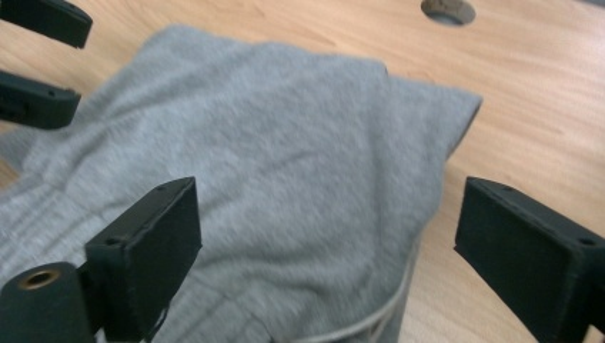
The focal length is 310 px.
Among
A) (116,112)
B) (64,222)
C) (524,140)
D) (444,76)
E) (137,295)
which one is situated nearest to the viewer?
(137,295)

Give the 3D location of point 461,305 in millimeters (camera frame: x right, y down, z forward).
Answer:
(80, 67, 155)

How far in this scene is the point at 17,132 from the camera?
175mm

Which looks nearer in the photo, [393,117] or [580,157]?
[393,117]

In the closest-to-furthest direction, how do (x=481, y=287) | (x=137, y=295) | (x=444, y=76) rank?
1. (x=137, y=295)
2. (x=481, y=287)
3. (x=444, y=76)

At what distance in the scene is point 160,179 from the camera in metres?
0.14

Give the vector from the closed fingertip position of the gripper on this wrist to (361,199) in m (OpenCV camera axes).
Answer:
(0.016, 0.005, 0.018)

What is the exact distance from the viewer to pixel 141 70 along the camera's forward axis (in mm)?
202

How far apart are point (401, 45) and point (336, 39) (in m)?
0.06

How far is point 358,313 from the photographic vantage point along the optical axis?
0.380 feet

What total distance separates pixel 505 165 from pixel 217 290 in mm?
190

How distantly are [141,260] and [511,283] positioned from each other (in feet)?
0.28

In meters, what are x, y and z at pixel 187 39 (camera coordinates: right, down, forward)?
(-0.082, -0.095, 0.222)

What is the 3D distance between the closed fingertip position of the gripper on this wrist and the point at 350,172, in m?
0.03

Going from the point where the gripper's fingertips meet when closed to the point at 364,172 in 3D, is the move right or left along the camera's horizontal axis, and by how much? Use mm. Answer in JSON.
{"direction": "right", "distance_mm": 19}

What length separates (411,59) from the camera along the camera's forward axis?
0.816 ft

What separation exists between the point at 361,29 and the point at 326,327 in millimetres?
240

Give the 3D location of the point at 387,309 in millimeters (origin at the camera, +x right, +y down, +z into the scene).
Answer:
(32, 51, 114)

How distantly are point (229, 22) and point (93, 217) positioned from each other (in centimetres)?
20.7

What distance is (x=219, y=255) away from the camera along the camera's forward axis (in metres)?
0.12

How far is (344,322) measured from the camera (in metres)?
0.12

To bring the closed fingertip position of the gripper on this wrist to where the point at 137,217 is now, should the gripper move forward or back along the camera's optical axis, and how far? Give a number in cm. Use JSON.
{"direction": "back", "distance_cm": 4.4}

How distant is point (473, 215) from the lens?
0.287 feet

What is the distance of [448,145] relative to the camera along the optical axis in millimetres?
132

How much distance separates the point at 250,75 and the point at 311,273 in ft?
0.39

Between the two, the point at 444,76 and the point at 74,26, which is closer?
the point at 74,26

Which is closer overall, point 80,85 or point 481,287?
point 481,287
